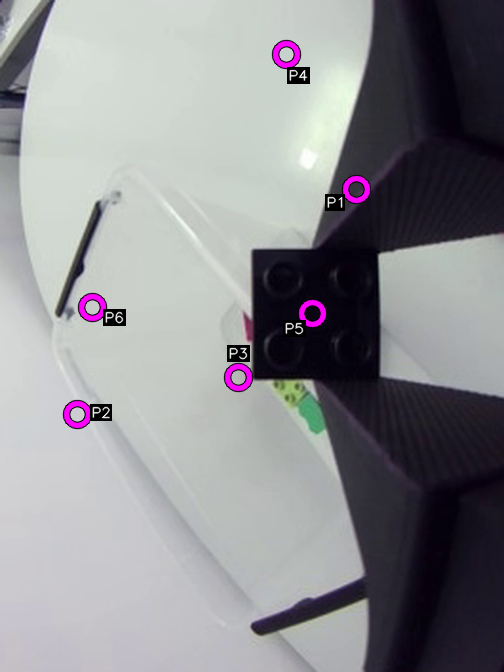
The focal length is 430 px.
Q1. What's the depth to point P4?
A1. 35.5 cm

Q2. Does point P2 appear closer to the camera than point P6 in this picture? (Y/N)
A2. N

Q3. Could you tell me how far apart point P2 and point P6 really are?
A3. 34.8 cm

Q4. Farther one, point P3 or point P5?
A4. Point P3

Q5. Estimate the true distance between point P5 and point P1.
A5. 3.8 cm

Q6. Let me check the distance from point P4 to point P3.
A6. 32.3 cm

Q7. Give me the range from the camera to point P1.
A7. 6.6 cm

